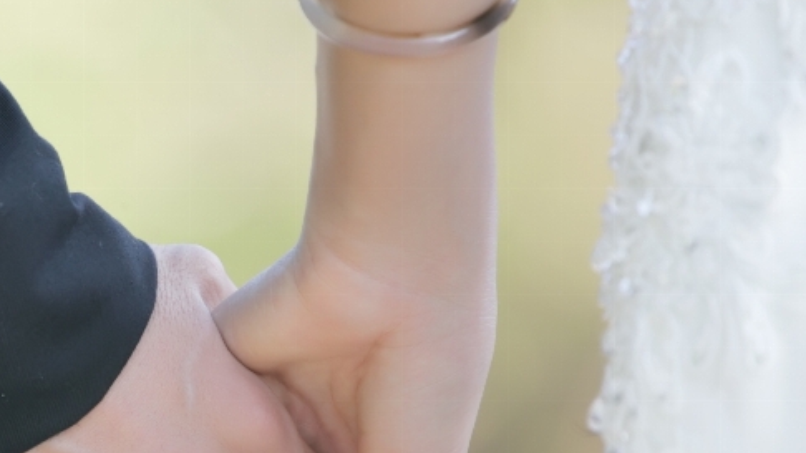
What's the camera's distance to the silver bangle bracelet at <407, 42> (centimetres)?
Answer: Approx. 69.5 centimetres.
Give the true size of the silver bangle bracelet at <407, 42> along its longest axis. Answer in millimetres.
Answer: Approx. 61 millimetres.
